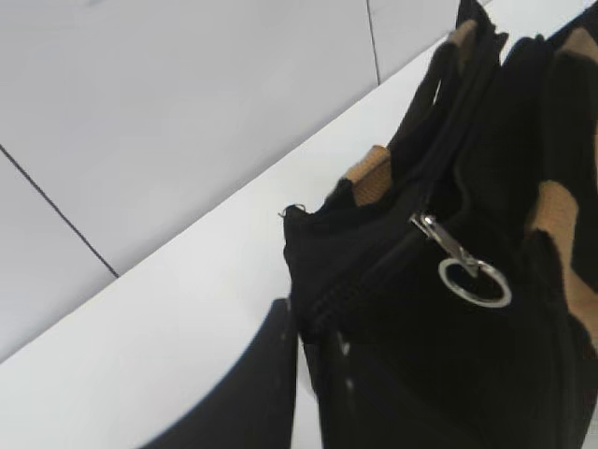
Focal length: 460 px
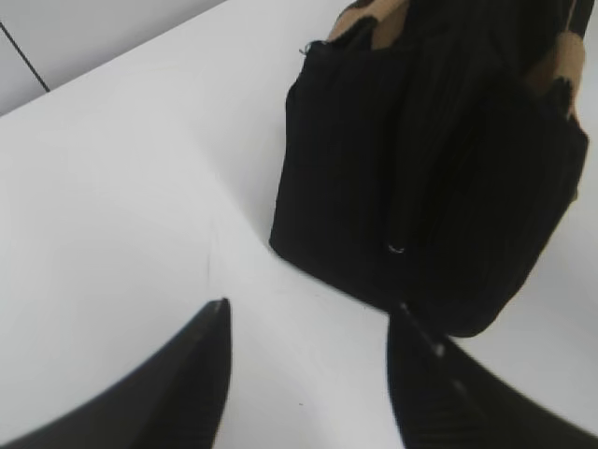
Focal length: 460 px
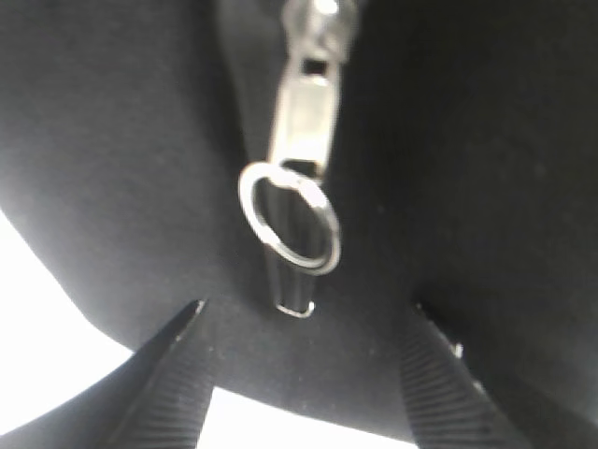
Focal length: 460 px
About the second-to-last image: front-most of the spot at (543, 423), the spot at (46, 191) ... the spot at (543, 423)
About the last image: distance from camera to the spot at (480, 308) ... 0.108 m
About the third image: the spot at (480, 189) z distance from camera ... 0.092 m
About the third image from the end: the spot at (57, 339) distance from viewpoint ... 0.436 m
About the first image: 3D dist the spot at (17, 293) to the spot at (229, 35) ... 0.318 m
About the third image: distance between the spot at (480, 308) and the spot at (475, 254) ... 0.016 m
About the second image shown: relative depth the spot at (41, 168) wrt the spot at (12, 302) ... 0.056 m
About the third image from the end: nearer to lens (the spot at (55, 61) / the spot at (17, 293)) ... the spot at (55, 61)
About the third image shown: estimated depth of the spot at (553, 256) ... 0.093 m
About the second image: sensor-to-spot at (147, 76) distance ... 0.431 m
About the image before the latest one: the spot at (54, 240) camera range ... 0.349 m
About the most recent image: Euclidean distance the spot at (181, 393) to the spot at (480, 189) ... 0.072 m
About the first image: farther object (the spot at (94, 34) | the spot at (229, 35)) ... the spot at (229, 35)
